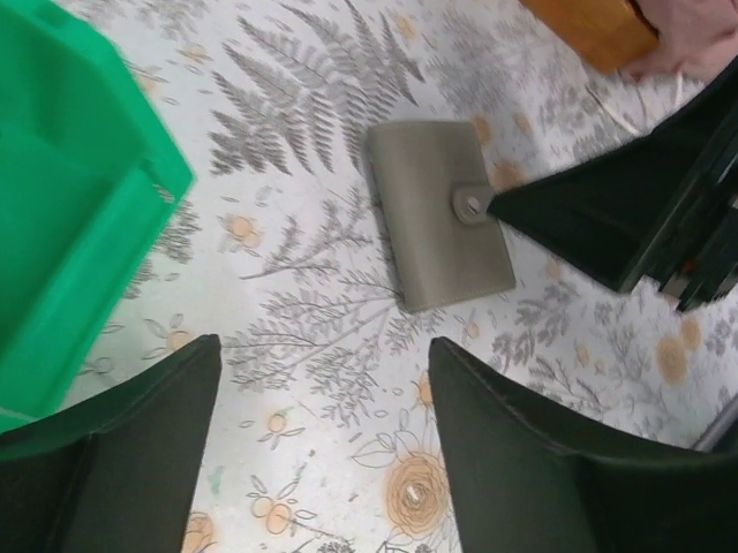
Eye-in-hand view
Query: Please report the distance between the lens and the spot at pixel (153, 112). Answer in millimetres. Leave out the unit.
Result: 160
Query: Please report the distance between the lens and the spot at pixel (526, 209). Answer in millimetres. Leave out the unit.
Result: 242
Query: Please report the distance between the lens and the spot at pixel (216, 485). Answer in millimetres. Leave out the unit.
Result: 207
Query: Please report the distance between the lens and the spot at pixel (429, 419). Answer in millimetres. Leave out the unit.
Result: 271
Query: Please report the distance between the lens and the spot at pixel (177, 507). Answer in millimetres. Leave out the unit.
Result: 103
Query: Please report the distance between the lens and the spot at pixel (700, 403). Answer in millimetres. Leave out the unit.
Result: 414
